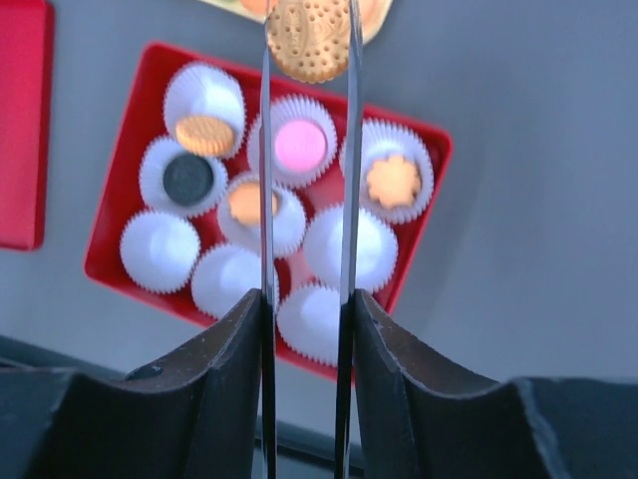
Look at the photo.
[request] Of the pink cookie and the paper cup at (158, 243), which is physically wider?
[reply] The paper cup.
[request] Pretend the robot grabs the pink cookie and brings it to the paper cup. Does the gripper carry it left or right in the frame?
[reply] Left.
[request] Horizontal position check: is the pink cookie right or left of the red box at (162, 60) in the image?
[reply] Right.
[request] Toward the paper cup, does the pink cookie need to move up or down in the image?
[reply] Down.
